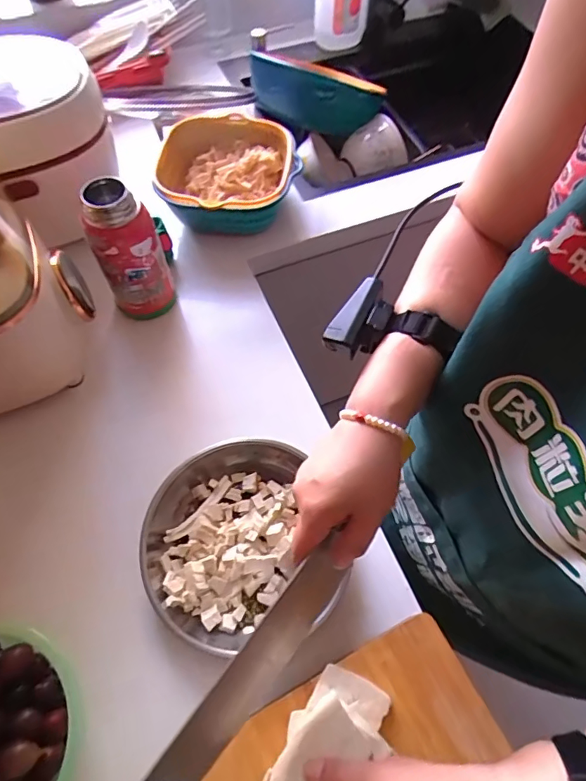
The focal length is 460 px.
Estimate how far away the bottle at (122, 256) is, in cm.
59.1
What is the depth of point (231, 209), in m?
0.70
